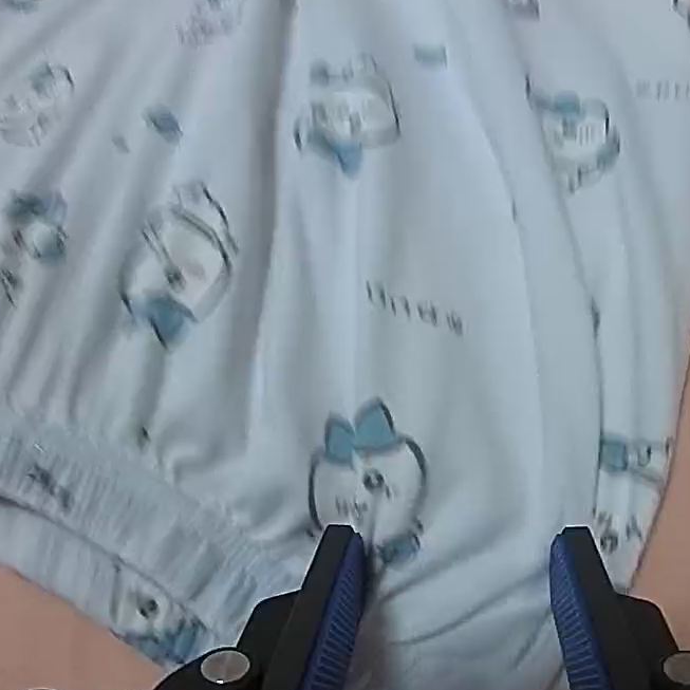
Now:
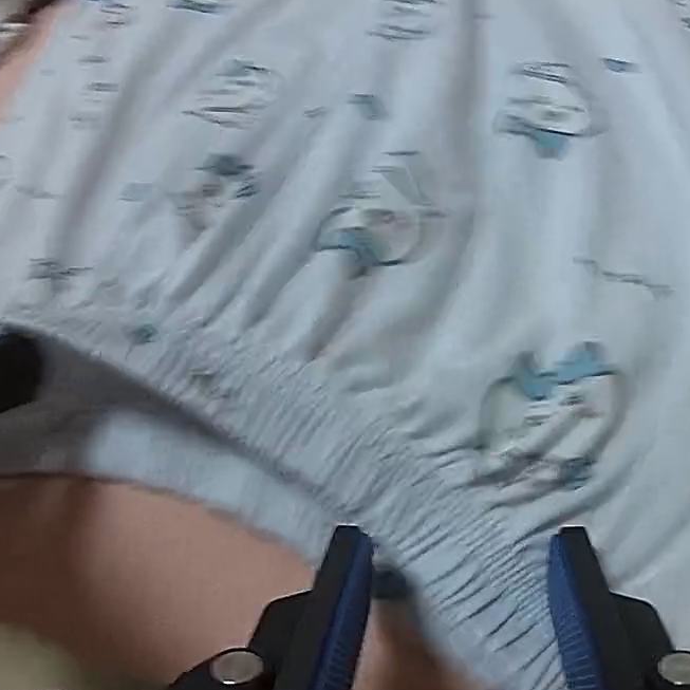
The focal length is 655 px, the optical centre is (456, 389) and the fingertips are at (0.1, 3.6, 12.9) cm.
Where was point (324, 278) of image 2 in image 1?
[114, 325]
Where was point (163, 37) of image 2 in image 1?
out of view
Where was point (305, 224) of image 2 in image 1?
[96, 260]
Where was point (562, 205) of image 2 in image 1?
[355, 225]
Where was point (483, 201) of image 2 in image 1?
[279, 224]
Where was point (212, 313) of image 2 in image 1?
out of view
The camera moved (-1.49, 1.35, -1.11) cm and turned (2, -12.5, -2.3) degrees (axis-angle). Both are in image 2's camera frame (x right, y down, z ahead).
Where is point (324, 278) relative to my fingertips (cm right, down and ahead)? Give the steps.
Same point in image 1: (114, 325)
Lens distortion: too large to triangulate
Estimated depth ≈ 16.0 cm
Right of the camera = (x - centre x) · depth / focal length = (324 - 456) · 16.0 / 655 = -3.2 cm
Down from the camera = (y - centre y) · depth / focal length = (278 - 389) · 16.0 / 655 = -2.7 cm
From the fingertips = (right, down, depth) - fingertips = (-3.2, -2.7, 16.0) - (0.1, 3.6, 12.9) = (-3.3, -6.3, 3.1) cm
Would the fingertips close on that exact spot? no
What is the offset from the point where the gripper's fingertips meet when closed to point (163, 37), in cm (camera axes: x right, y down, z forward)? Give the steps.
Same point in image 1: out of view, so can't triangulate
Estimated depth ≈ 24.1 cm
Right of the camera ≈ -13.1 cm
Down from the camera ≈ -15.8 cm
From the fingertips = (right, down, depth) - fingertips = (-13.1, -15.8, 24.1) - (0.1, 3.6, 12.9) = (-13.2, -19.4, 11.2) cm
Would the fingertips close on that exact spot? no
